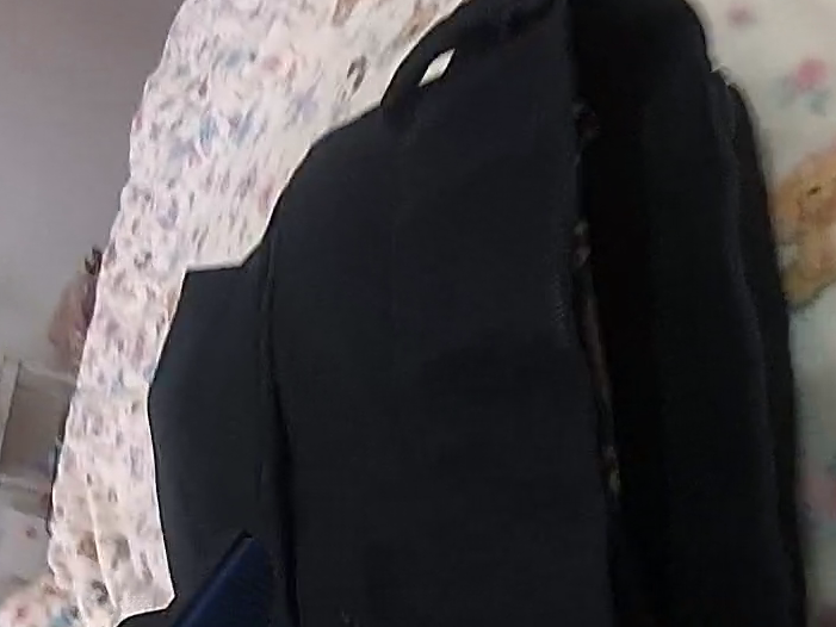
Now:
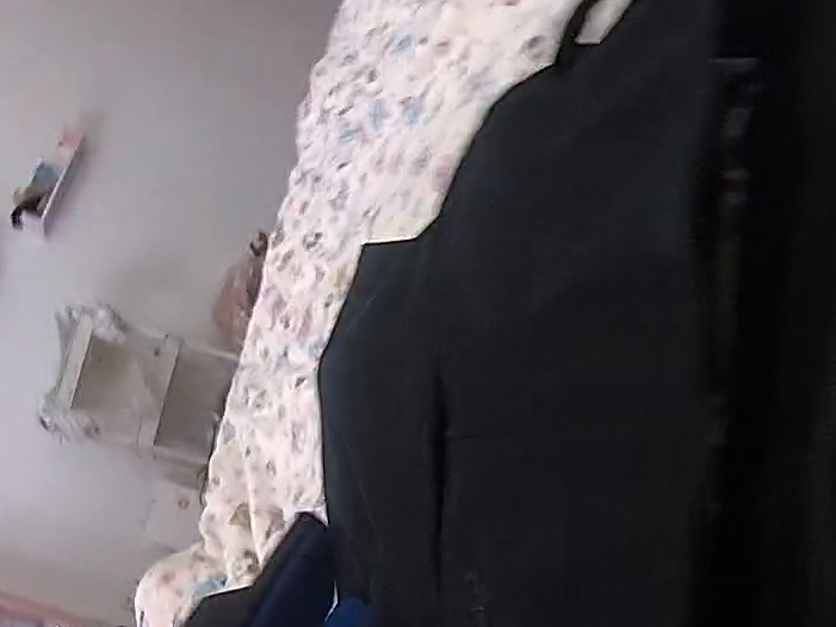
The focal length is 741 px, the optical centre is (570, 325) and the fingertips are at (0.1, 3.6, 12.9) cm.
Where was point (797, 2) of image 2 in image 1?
[637, 54]
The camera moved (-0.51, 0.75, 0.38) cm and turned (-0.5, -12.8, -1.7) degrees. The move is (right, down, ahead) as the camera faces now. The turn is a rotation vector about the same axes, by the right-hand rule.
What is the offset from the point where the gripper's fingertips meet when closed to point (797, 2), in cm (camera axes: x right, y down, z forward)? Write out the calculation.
Same point in image 1: (637, 54)
Lens distortion: too large to triangulate
Depth ≈ 11.9 cm
Right of the camera ≈ 4.1 cm
Down from the camera ≈ -5.8 cm
From the fingertips = (right, down, depth) − fingertips = (4.1, -5.8, 11.9) − (0.1, 3.6, 12.9) = (4.0, -9.4, -1.0) cm
Between the fingers? no
